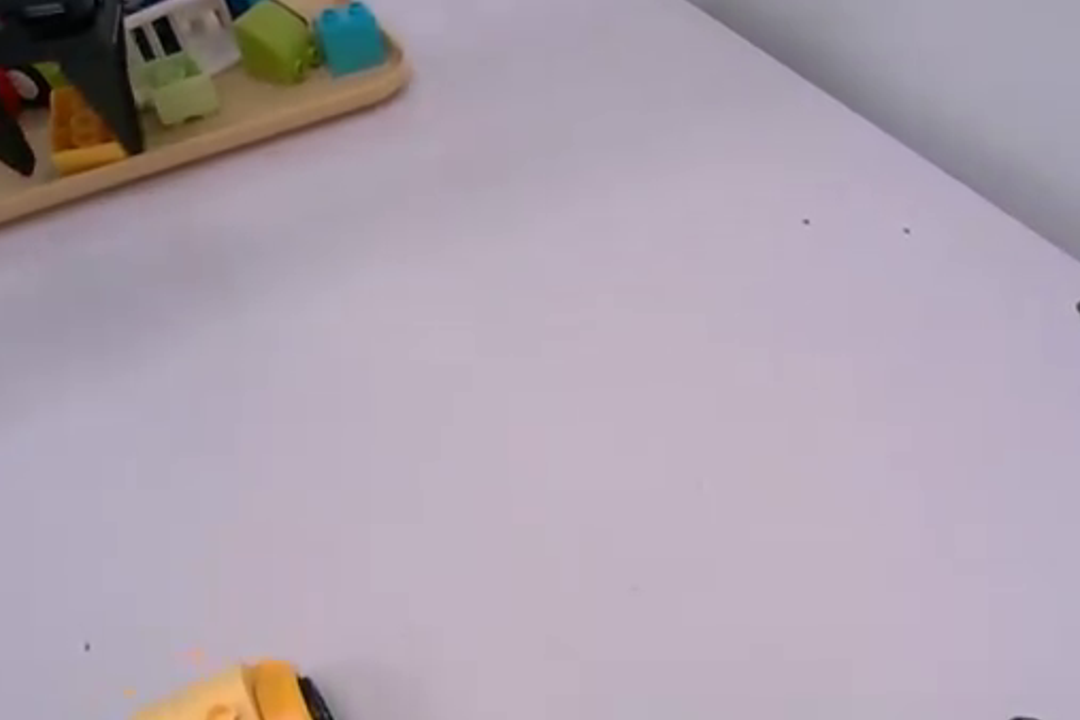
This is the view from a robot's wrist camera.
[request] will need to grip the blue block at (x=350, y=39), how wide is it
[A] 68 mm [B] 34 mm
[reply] B
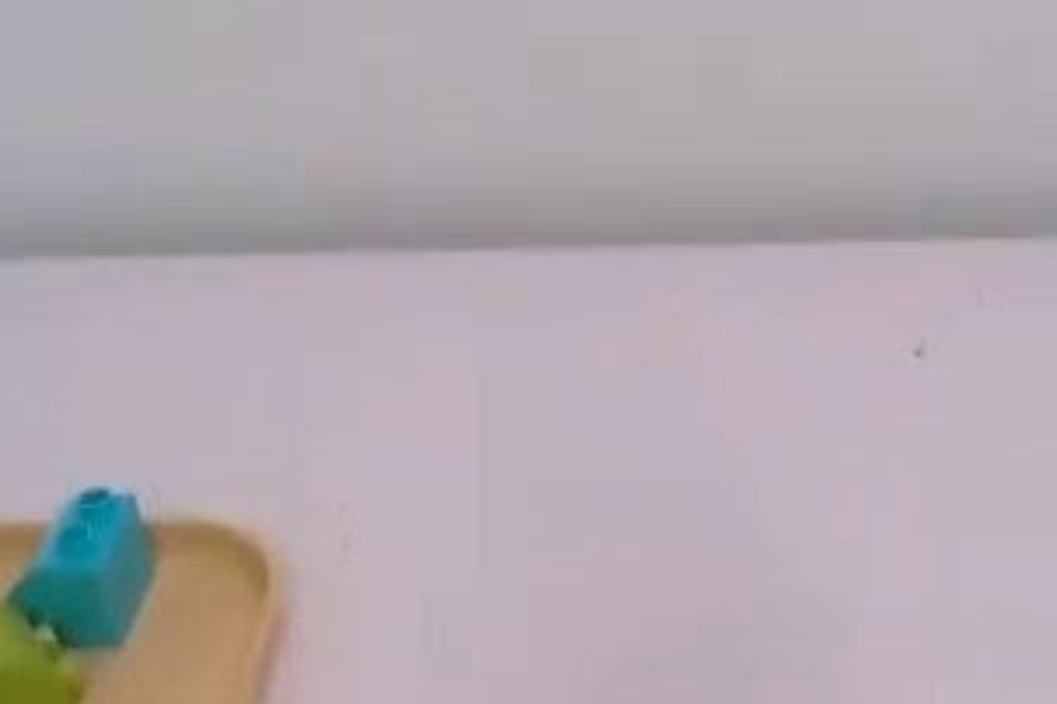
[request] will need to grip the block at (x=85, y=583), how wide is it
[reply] 31 mm.
